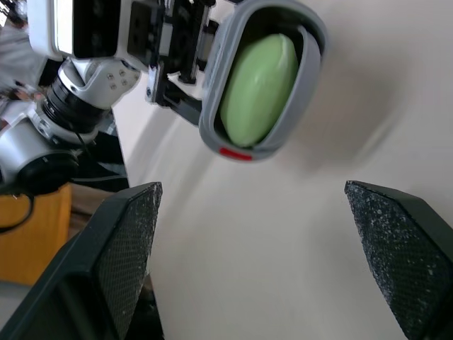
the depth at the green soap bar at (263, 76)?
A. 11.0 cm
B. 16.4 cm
A
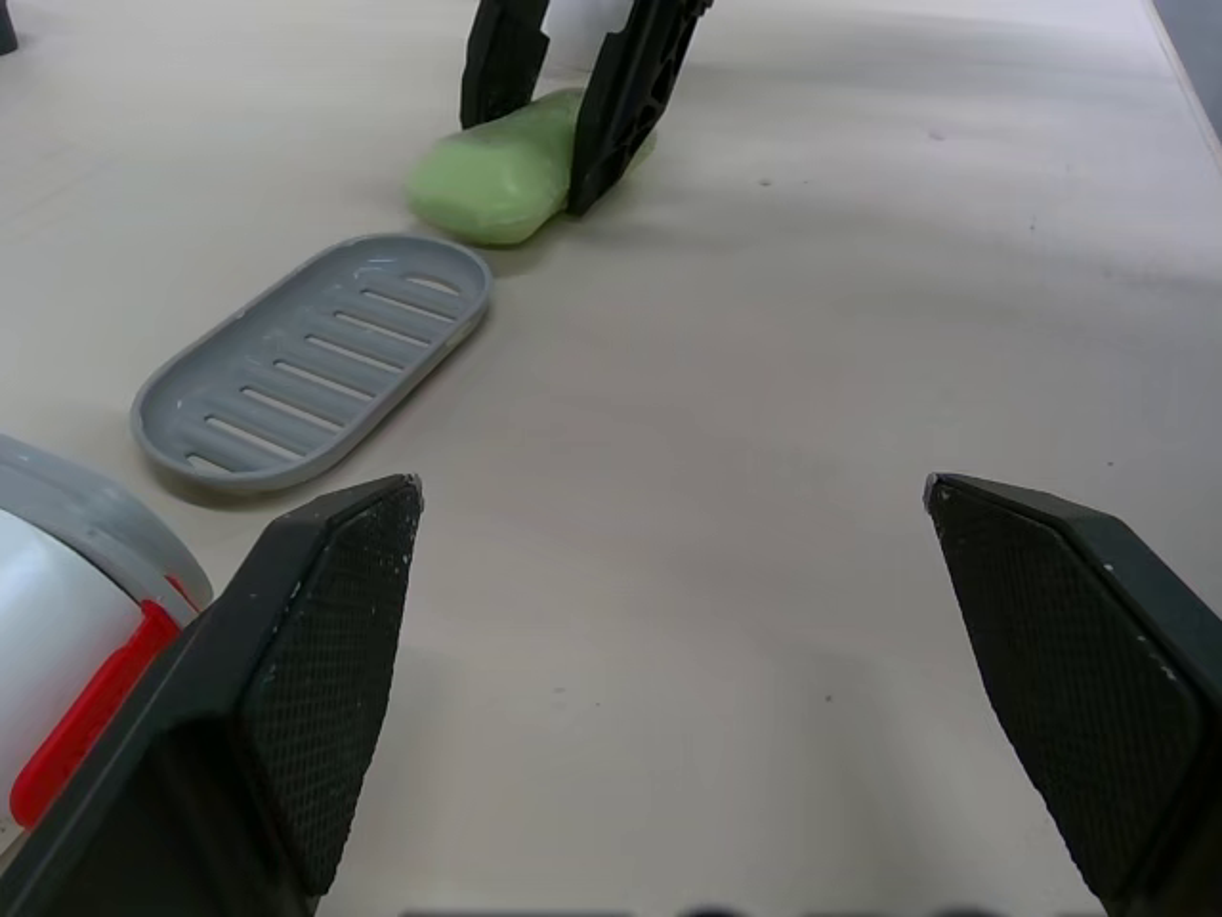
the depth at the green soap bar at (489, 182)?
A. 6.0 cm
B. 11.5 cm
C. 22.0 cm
C
